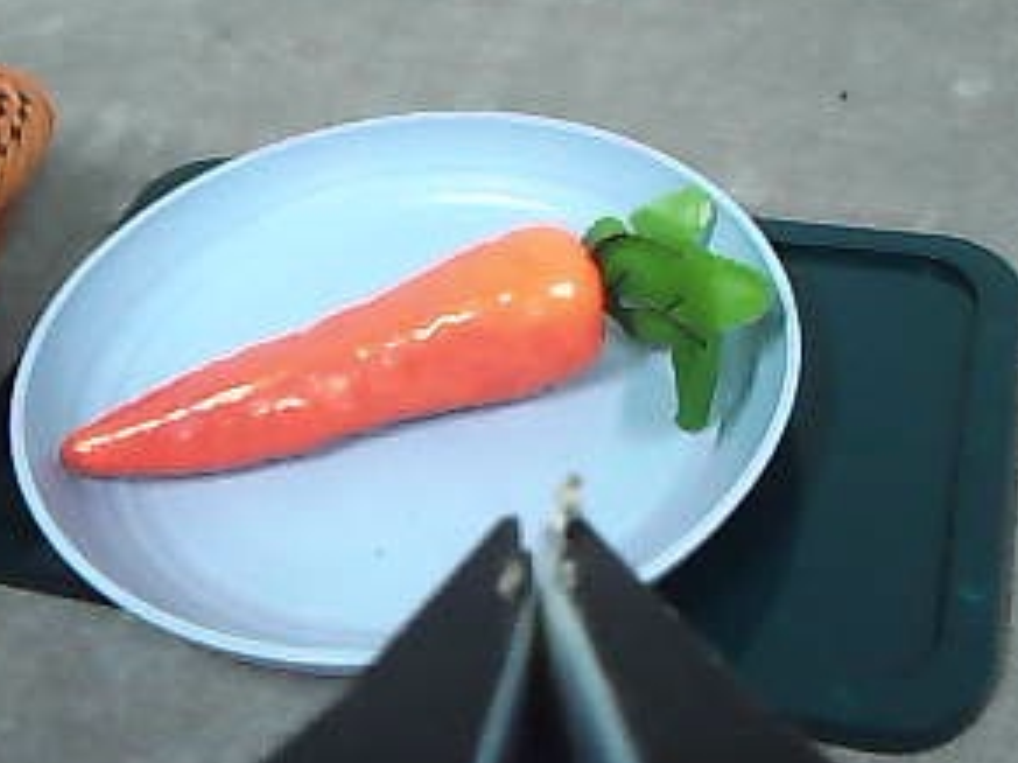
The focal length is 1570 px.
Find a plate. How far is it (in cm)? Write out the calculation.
Pixel: (288, 565)
Opposite edges: (26, 496), (778, 263)
Span in pixels = sqrt((778 - 26)**2 + (496 - 263)**2) = 787 px
True span ~ 19.6 cm
Distance from the camera = focal length * true span / span in pixels = 1570 * 19.6 / 787 = 39.1 cm
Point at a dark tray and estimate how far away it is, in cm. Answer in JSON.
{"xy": [848, 589], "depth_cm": 36.7}
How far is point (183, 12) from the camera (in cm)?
60.0
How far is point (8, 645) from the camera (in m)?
0.380
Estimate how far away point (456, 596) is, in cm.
11.1
